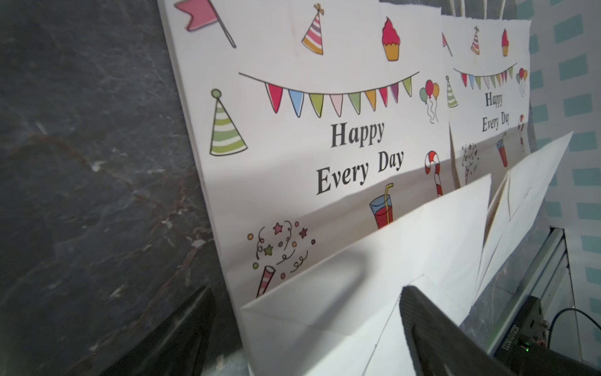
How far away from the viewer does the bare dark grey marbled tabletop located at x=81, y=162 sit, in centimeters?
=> Along the camera's viewing axis, the bare dark grey marbled tabletop located at x=81, y=162 is 8.0 centimeters out.
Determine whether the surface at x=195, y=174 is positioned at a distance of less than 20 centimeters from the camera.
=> Yes
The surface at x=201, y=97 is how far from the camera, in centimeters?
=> In this image, the depth of the surface at x=201, y=97 is roughly 9.6 centimeters.
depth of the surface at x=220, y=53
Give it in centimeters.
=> The surface at x=220, y=53 appears at a camera distance of 9.9 centimeters.
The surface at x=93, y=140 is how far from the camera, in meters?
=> Relative to the camera, the surface at x=93, y=140 sits at a depth of 0.082 meters.
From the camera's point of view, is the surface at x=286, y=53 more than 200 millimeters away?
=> No
